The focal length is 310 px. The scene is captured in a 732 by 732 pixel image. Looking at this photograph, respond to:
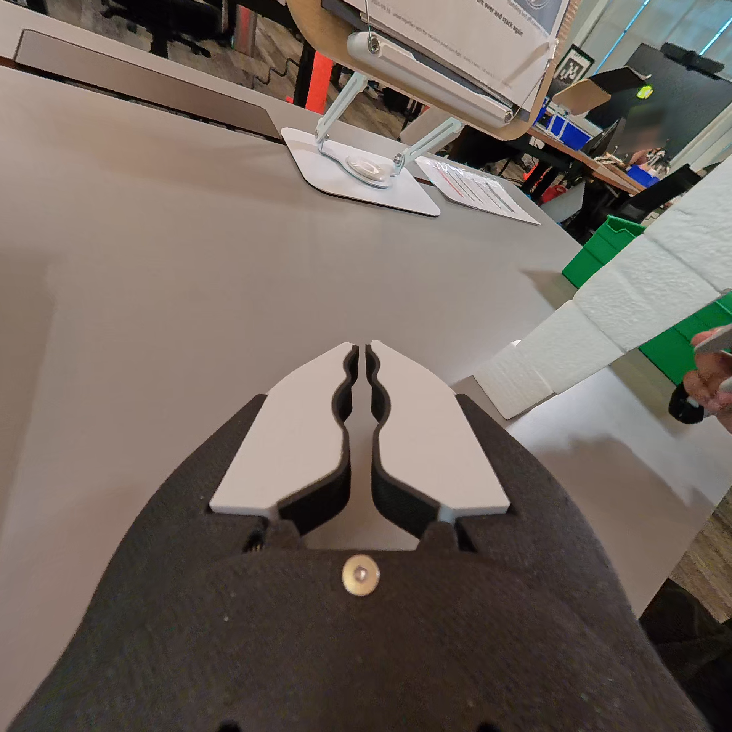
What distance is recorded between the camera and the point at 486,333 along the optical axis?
332mm

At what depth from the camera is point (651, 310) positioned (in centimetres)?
17.0

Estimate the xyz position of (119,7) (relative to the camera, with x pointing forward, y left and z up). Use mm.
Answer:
(1365, 1098, 1596)

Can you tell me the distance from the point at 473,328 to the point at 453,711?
1.047 feet

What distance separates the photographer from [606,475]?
0.269 metres

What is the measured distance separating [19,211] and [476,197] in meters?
0.668

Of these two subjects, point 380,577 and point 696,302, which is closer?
point 380,577

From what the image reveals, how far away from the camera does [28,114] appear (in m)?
0.253

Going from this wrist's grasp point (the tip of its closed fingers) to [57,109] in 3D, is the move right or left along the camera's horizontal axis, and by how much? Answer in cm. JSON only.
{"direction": "left", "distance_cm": 27.2}

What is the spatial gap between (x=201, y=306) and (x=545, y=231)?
29.41 inches

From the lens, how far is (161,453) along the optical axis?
150mm

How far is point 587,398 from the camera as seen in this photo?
334mm

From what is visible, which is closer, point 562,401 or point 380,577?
point 380,577

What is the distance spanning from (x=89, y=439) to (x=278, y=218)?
249mm

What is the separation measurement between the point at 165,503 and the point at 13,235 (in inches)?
9.29

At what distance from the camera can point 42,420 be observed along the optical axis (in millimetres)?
139

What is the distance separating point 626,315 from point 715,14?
8037 mm

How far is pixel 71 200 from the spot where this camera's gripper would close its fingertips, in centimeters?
24.6

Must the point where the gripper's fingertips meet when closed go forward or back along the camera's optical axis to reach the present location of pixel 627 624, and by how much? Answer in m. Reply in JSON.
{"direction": "back", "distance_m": 0.096}

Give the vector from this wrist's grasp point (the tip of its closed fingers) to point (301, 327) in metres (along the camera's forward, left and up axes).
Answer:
(0.089, 0.047, 0.020)

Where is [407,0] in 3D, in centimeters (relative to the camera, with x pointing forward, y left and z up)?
(27.1, -3.7, 32.2)

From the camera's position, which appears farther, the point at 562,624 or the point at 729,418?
the point at 729,418

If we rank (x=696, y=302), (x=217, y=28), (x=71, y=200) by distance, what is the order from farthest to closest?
(x=217, y=28) → (x=71, y=200) → (x=696, y=302)

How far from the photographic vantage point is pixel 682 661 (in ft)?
0.759

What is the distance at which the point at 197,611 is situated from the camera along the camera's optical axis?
0.151 feet

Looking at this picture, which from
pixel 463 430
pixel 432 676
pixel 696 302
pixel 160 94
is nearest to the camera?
pixel 432 676

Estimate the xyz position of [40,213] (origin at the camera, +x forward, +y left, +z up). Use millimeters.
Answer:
(202, 214, 101)
